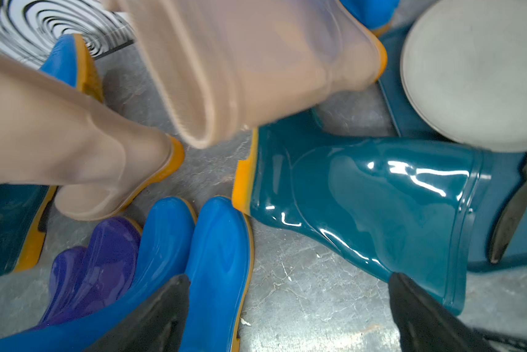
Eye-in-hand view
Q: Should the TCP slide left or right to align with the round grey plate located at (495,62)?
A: Right.
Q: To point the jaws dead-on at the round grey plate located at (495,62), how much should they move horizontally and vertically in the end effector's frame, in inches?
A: 10.1 in to the right; 3.2 in up.
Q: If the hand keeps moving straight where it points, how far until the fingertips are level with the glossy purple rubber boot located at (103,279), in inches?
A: About 5.2 in.
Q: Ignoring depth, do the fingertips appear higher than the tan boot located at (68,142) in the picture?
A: No.
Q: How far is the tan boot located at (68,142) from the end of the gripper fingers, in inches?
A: About 10.9 in.
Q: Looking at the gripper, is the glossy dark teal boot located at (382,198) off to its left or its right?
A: Right.
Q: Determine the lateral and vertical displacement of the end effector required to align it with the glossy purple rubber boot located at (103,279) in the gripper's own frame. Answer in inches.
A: 10.6 in to the left; 7.1 in down.
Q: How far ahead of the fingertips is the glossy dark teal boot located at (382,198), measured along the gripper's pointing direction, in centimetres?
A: About 13.5 cm.
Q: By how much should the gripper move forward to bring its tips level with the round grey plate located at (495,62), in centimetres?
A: About 22.4 cm.
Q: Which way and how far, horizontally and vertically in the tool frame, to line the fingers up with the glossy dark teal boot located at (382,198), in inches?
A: 4.2 in to the right; 1.9 in down.
